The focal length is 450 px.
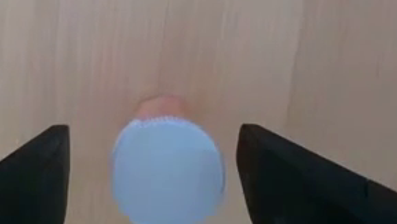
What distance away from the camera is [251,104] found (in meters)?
0.167

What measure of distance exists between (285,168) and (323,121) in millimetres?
90

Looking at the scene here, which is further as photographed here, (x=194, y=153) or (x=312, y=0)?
(x=312, y=0)

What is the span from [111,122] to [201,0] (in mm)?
55

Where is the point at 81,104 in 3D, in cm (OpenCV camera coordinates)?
(-4.3, -0.3, 16.0)

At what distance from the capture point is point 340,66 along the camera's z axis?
0.169m

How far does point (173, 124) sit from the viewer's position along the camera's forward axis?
0.102m

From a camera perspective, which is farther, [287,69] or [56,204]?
[287,69]

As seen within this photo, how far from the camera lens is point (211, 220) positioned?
0.172 m

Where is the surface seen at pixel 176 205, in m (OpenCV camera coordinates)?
(-0.005, 0.021, 0.104)

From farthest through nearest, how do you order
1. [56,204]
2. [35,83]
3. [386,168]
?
[386,168], [35,83], [56,204]

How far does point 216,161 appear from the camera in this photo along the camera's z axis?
0.342 ft

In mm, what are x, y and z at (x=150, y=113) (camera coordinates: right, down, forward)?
(-17, 0, 158)

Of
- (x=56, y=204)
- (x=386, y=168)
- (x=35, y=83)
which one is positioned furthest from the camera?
(x=386, y=168)

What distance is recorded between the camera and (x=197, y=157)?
0.339ft

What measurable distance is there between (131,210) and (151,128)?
2.0 centimetres

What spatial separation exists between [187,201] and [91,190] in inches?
2.82

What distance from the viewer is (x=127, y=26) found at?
6.19 inches

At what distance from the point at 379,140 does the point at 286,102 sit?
0.118ft

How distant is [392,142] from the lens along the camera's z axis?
0.576 feet

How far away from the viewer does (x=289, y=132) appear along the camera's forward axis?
170 mm

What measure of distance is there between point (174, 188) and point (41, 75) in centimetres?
8.0
